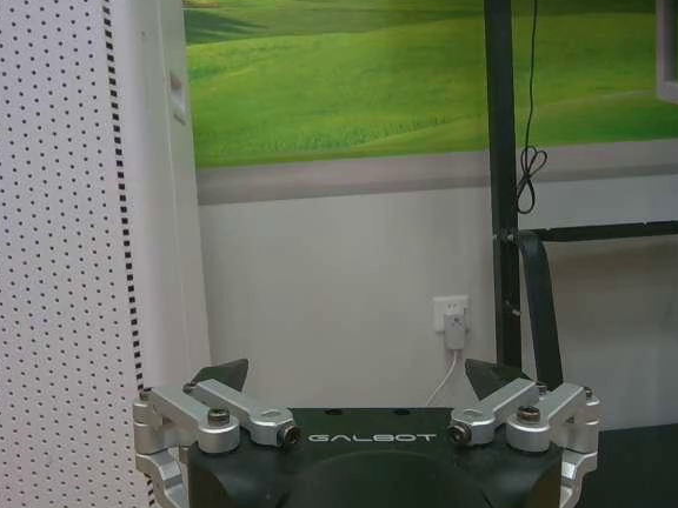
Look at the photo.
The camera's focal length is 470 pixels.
What distance is the point at (399, 172) from the camera at? No need to be exact. Reply in plain English. -> As far as I can tell, the point at (399, 172) is 43in from the camera.
What distance is the point at (600, 112) from the camera at? No need to be exact. Reply in plain English. -> As far as I can tell, the point at (600, 112) is 43in from the camera.
What distance is the point at (148, 195) from the camera at? No need to be exact. Reply in plain English. -> As far as I can tell, the point at (148, 195) is 23in from the camera.
What distance is the point at (409, 308) from the camera at? No need to be exact. Reply in plain English. -> As far as I can tell, the point at (409, 308) is 44in from the camera.
What distance is the point at (74, 479) from the camera at? No need to be exact. Reply in plain English. -> As far as I can tell, the point at (74, 479) is 23in from the camera.
What distance is the point at (617, 101) from the camera at? No need to be exact. Reply in plain English. -> As far as I can tell, the point at (617, 101) is 43in from the camera.
